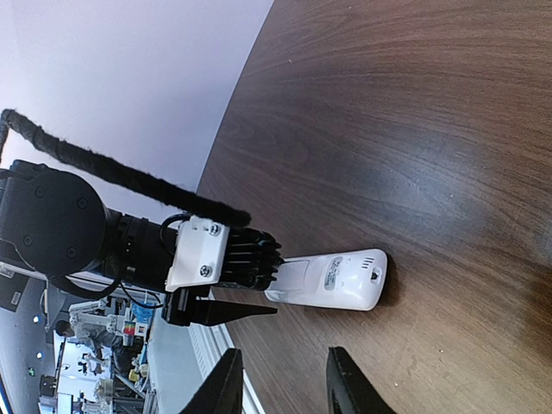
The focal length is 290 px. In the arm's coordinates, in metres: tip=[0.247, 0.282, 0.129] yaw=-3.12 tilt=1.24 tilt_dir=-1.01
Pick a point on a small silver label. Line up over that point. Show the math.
Small silver label: at (332, 273)
Where the gripper would land: (443, 344)
Error right in the picture ≈ -0.071 m
Error up in the picture ≈ 0.066 m
Picture right, in the arm's axes = (cos(yaw), sin(yaw)) = (cos(-3.12), sin(-3.12)) = (-1.000, -0.022)
Picture up, in the arm's axes = (-sin(yaw), cos(yaw)) = (0.022, -1.000)
Move = error right × picture right + error up × picture up = -0.071 × (-1.000, -0.022) + 0.066 × (0.022, -1.000) = (0.072, -0.064) m
Goal = tip + move = (0.247, 0.282) + (0.072, -0.064) = (0.319, 0.218) m
Length of the move = √(0.072² + (-0.064)²) = 0.096 m
Lined up before moving (within 0.02 m)? 0.096 ≥ 0.02, so no
